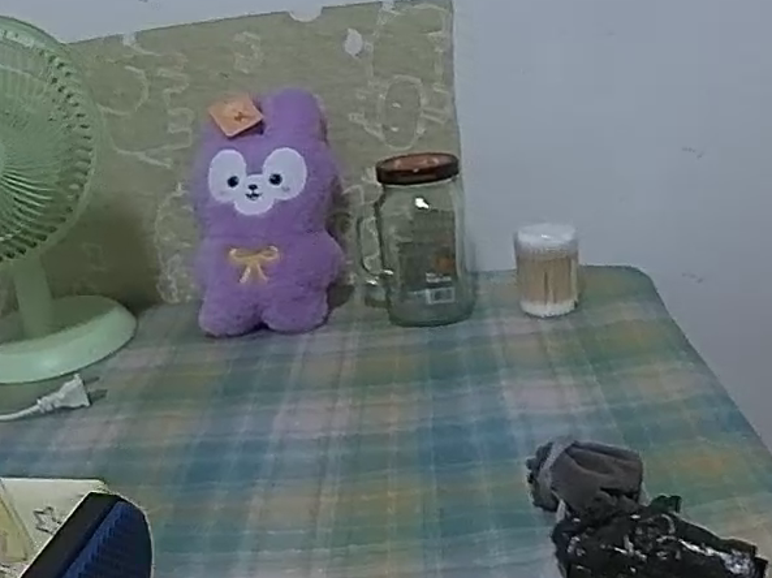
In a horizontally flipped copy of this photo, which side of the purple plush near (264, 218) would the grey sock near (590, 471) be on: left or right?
left
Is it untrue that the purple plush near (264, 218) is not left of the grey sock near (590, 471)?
yes
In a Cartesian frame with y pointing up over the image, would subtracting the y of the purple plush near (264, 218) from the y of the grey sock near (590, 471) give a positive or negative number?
negative
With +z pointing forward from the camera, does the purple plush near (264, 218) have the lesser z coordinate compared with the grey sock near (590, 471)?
no
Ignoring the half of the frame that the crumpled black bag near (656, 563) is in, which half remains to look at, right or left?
left
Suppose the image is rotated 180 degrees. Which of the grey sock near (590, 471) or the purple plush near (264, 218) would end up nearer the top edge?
the grey sock
